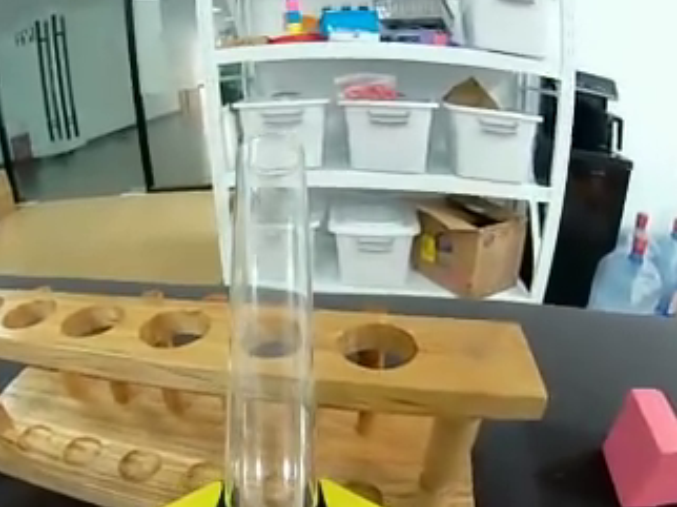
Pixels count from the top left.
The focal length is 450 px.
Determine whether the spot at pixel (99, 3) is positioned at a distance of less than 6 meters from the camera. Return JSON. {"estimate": true}
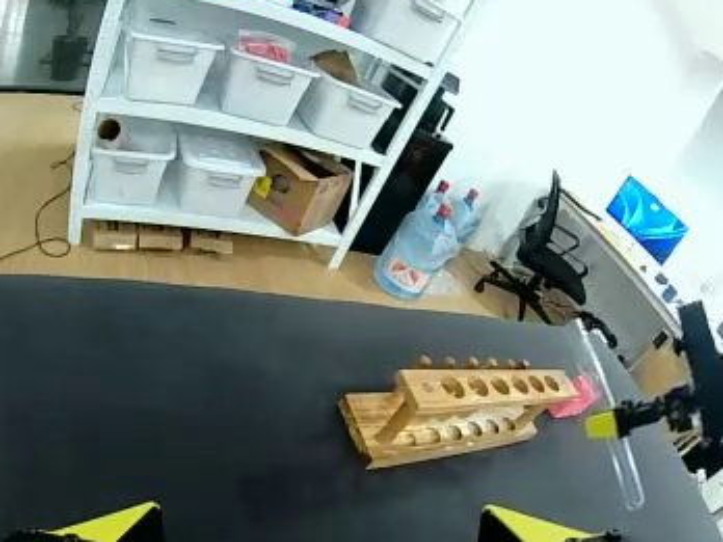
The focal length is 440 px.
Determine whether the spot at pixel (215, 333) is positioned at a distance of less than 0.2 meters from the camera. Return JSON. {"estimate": false}
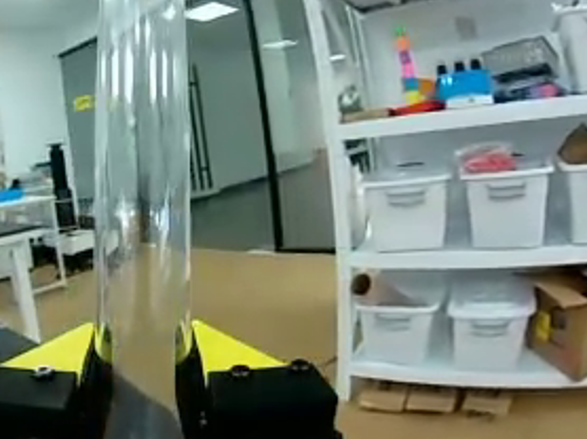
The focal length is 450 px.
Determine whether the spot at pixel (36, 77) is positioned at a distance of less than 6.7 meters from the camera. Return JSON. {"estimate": true}
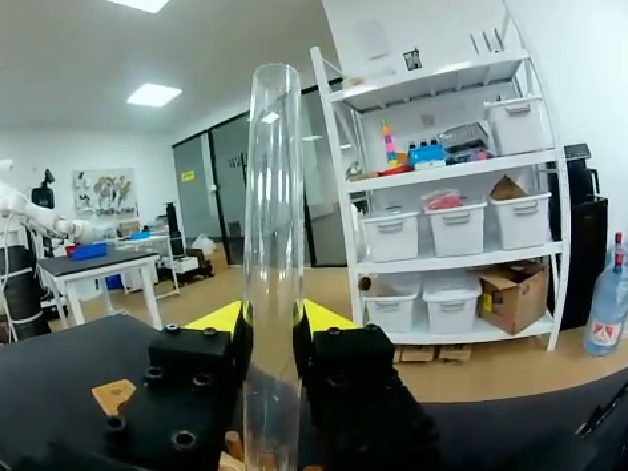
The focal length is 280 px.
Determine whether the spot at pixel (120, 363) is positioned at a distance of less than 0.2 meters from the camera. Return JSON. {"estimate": false}
